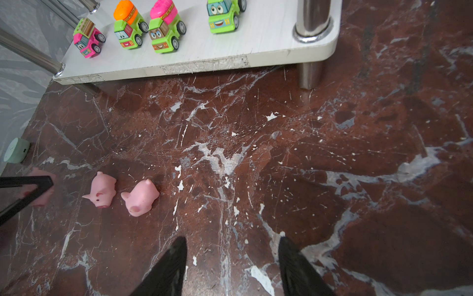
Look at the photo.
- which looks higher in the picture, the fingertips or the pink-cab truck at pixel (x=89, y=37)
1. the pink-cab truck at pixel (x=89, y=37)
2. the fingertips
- 1. the pink-cab truck at pixel (x=89, y=37)
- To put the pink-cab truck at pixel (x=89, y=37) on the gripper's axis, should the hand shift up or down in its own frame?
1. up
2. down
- 1. up
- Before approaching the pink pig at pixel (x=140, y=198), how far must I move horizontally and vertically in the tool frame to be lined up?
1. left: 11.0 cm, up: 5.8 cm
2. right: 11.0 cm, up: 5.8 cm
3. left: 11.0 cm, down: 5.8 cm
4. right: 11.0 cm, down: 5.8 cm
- 3. left: 11.0 cm, down: 5.8 cm
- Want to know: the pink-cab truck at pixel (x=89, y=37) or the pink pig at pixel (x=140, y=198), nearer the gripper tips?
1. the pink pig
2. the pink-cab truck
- 1. the pink pig
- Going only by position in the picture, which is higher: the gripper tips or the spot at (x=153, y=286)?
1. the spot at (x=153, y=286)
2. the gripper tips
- 2. the gripper tips
